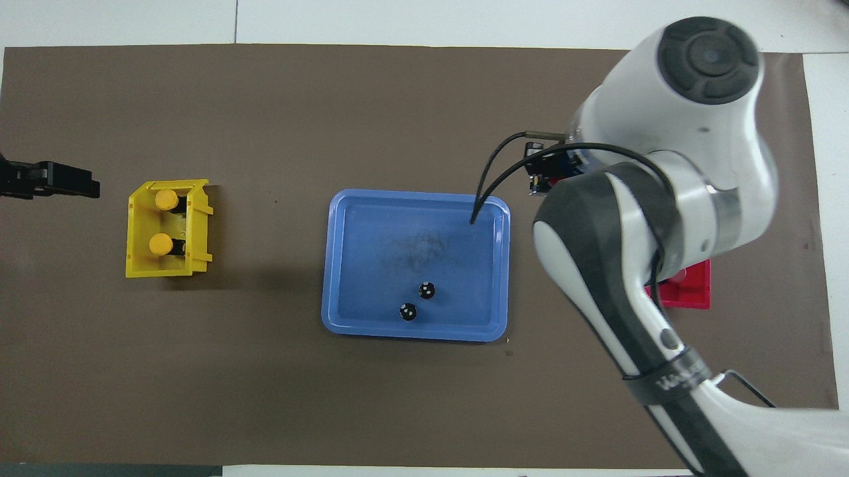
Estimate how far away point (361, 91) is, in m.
0.892
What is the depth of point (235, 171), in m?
0.873
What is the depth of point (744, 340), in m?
0.840
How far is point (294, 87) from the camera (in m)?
0.890
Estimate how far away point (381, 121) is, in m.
0.886
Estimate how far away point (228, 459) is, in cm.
80.8
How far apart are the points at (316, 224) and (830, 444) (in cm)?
75.6
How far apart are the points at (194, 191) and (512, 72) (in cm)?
63.7
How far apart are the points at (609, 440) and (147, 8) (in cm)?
122.0
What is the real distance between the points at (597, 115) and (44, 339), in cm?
101.4
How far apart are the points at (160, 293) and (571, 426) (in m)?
0.791
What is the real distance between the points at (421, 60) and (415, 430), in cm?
69.9
